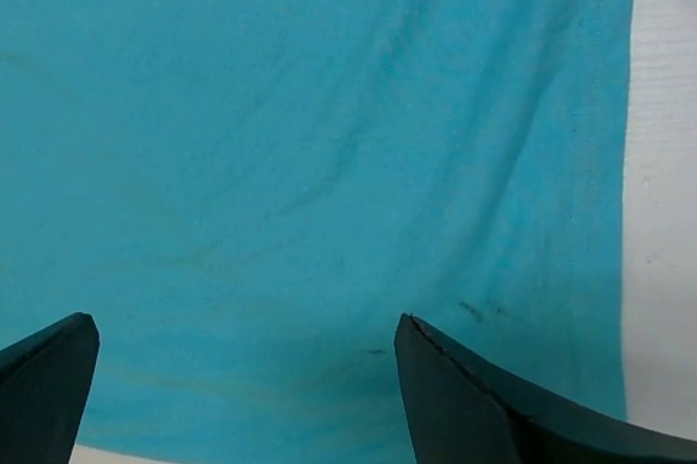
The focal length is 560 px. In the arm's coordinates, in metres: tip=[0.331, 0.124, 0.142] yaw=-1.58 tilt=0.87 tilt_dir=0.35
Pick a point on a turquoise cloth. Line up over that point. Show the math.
Turquoise cloth: at (245, 139)
Going straight down, the gripper lands at: (359, 279)
Gap right in the image ≈ -0.059 m
Gap up in the image ≈ 0.067 m
Image right, in the arm's axes = (cos(yaw), sin(yaw)) = (cos(-1.58), sin(-1.58)) = (-0.009, -1.000)
Image up, in the arm's axes = (-sin(yaw), cos(yaw)) = (1.000, -0.009)
Move = gap right × image right + gap up × image up = -0.059 × (-0.009, -1.000) + 0.067 × (1.000, -0.009) = (0.068, 0.058) m
New position = tip + move = (0.331, 0.124) + (0.068, 0.058) = (0.399, 0.182) m
Length of the move = √(0.068² + 0.058²) = 0.089 m
Already lined up (within 0.02 m)? 0.089 ≥ 0.02, so no
